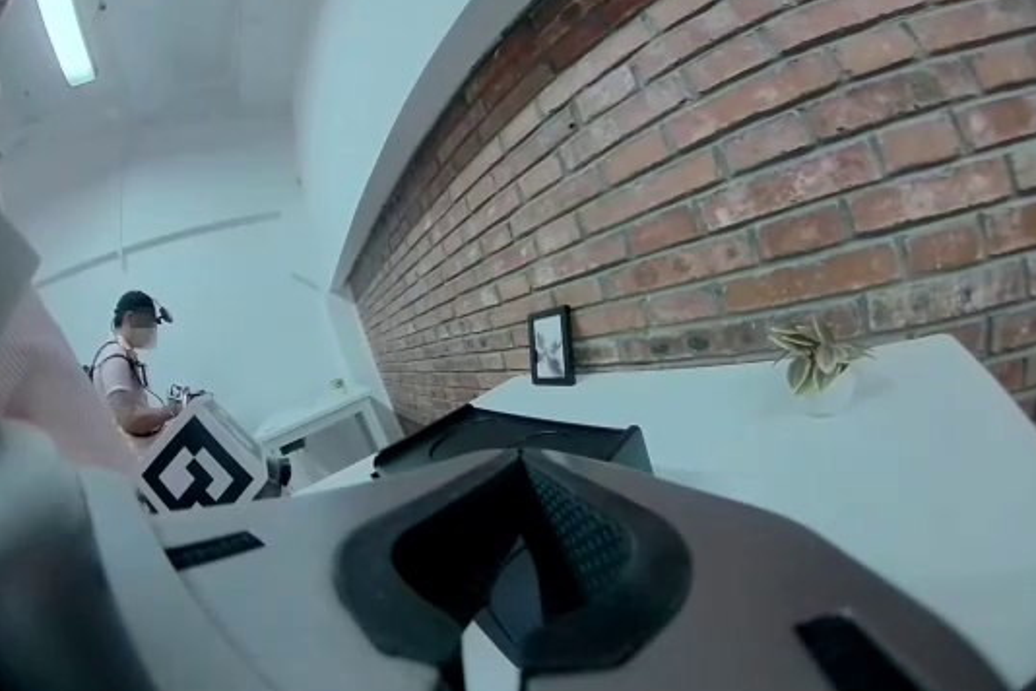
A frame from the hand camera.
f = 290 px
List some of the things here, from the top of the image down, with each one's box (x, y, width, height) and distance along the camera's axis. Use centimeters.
white table: [254, 386, 134, 66], 97.6 cm
black plastic tray: [374, 406, 278, 70], 30.9 cm

